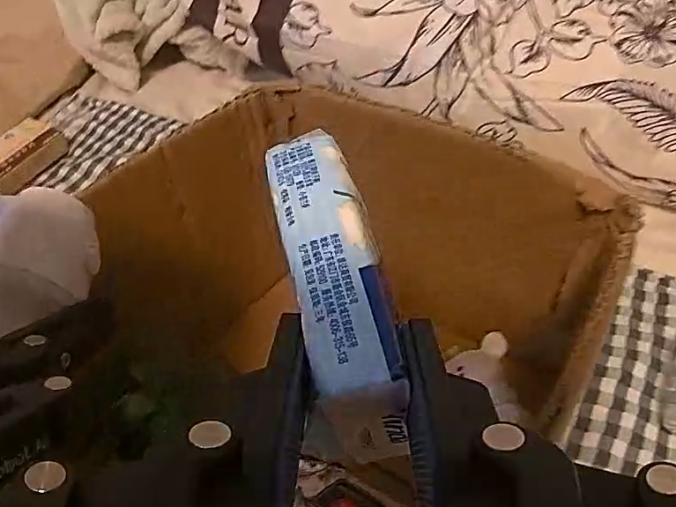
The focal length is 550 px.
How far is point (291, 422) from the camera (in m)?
0.08
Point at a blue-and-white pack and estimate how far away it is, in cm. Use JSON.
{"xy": [333, 254], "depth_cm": 11.7}
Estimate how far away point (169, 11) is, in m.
0.65
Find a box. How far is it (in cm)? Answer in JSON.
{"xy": [489, 238], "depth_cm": 28.1}
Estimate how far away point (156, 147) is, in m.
0.28
